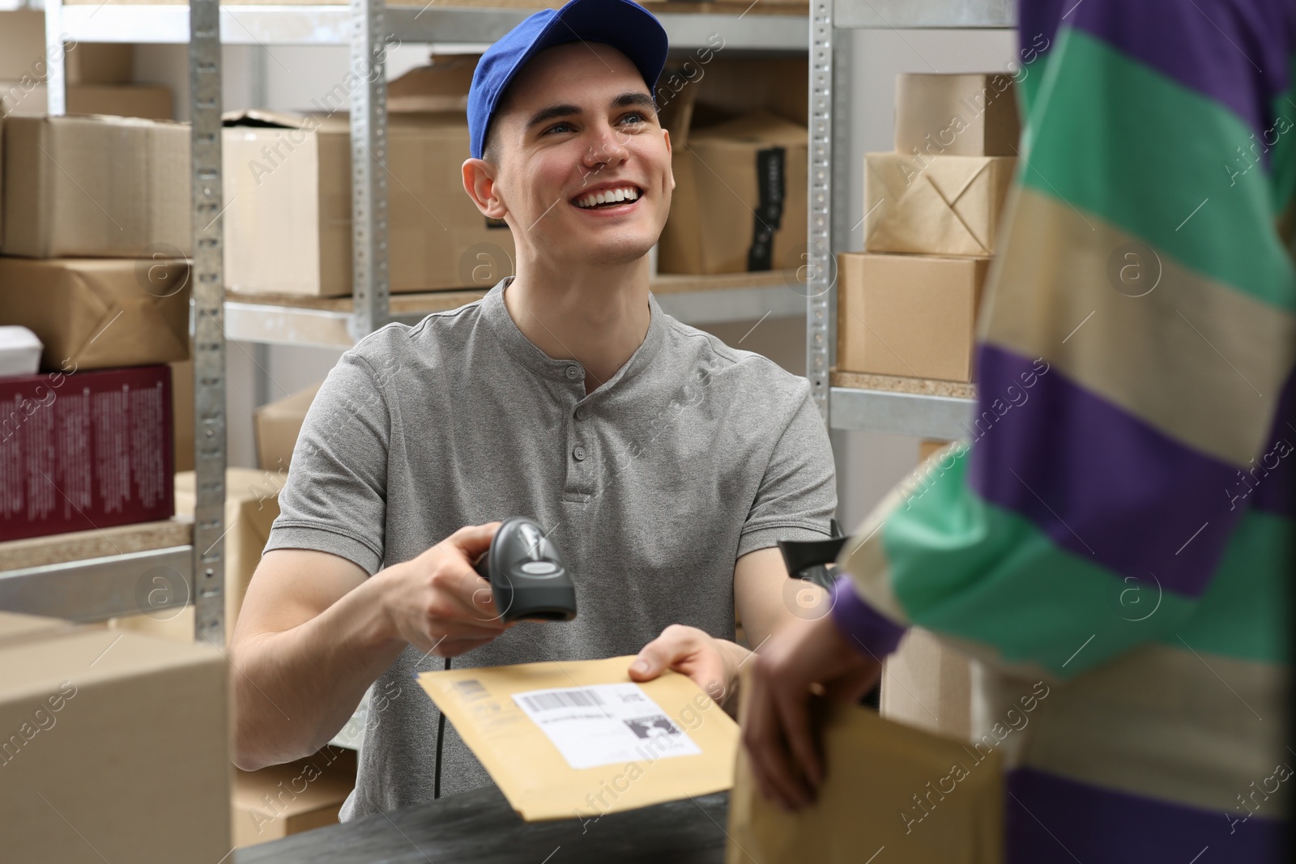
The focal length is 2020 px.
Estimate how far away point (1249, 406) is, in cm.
119.5
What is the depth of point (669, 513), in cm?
196.4
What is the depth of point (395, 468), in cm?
192.7
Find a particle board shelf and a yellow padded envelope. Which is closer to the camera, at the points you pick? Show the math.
Particle board shelf: at (416, 306), depth: about 266.7 cm
Yellow padded envelope: at (587, 734), depth: about 152.3 cm
Comparison: 152.3 < 266.7
Answer: yellow padded envelope
